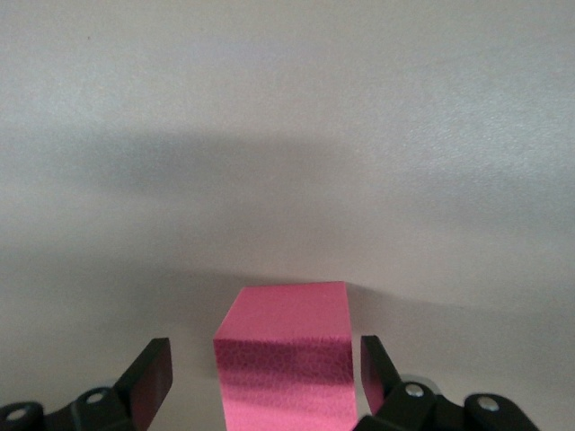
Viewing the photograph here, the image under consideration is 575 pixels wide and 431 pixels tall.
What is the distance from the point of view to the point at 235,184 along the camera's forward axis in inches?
7.57

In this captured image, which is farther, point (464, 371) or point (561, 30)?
point (464, 371)

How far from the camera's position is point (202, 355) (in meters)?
0.214

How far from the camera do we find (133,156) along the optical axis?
19.6cm

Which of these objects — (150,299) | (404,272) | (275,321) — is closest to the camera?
(275,321)

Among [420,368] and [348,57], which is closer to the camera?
[348,57]

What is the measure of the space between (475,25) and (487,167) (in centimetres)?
6.8

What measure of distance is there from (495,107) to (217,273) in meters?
0.171

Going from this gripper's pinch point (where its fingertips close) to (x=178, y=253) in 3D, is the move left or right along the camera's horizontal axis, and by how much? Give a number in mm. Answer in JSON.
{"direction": "left", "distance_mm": 55}

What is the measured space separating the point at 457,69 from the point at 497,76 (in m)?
0.019

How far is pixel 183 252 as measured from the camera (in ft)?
0.667

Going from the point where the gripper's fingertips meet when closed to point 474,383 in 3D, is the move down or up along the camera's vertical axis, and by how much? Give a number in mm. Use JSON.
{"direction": "down", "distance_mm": 36}

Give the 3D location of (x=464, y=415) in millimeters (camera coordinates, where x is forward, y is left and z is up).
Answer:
(100, -51, -58)

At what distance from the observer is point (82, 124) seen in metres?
0.197

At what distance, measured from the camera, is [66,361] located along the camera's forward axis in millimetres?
229

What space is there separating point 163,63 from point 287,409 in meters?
0.181

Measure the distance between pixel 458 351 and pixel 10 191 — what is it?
282 millimetres

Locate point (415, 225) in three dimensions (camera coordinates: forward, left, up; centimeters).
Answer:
(18.5, -6.7, -0.5)

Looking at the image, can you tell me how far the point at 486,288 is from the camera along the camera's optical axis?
7.36 inches

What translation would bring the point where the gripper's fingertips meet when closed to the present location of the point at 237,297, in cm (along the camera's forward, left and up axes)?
(2.5, 1.7, 1.6)

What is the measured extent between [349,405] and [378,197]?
0.330ft

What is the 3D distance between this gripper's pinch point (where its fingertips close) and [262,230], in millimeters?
61

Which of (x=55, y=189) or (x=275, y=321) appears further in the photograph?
(x=55, y=189)

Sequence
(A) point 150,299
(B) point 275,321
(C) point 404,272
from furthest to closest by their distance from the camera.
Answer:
(A) point 150,299 > (C) point 404,272 > (B) point 275,321

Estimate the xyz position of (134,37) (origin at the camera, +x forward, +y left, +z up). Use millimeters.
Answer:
(184, 83, 96)

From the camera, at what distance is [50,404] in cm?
23.6

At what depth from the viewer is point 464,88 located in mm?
170
